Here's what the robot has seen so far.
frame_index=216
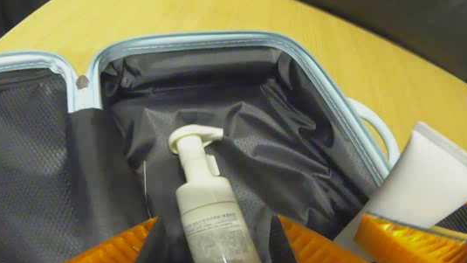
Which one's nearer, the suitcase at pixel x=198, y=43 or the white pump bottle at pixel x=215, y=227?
The white pump bottle
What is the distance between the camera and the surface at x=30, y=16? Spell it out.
Thirty-three centimetres
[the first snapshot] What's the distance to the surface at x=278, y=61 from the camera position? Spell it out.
Thirty centimetres
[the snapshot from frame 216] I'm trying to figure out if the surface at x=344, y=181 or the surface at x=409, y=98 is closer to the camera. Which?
The surface at x=344, y=181
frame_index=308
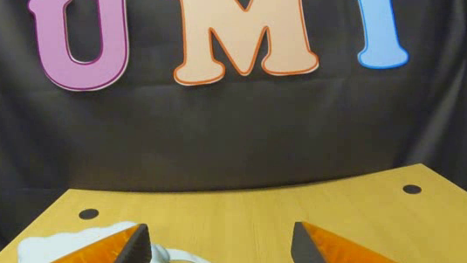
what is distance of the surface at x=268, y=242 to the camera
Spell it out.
Fifty centimetres
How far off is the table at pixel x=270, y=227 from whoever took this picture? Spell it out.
Fifty-five centimetres
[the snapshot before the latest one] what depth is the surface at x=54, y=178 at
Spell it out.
Eighteen centimetres
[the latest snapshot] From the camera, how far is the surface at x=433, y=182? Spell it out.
Sixty-two centimetres
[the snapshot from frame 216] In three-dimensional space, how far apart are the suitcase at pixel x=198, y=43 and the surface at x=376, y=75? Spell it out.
Thirty-six centimetres
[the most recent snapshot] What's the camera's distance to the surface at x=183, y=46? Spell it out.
Fifty-nine centimetres
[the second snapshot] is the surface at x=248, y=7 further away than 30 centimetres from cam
Yes
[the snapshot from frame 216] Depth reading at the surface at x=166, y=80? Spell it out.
Twenty-six centimetres
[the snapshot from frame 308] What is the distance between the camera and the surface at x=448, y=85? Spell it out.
Sixty-eight centimetres
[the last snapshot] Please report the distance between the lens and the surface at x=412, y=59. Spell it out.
Sixty-three centimetres
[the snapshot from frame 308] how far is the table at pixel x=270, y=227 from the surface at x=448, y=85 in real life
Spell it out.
Seventy-two centimetres
